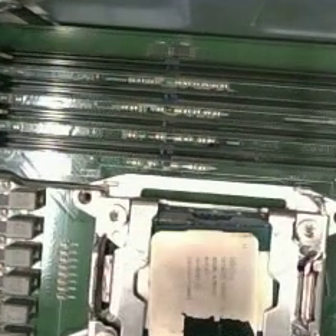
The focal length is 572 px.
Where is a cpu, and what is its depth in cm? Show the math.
Position in the image: (206, 276)
Edges: (148, 290), (264, 290)
Size in the image = 264 − 148 = 116 px
True size ≈ 4.2 cm
Distance from the camera = focal length × true size ÷ size in the image = 572 × 4.2 ÷ 116 = 20.7 cm
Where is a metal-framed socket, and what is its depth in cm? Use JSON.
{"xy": [105, 279], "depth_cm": 20.6}
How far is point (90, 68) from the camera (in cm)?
21.2
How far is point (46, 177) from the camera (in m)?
0.214
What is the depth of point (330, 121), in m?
0.207
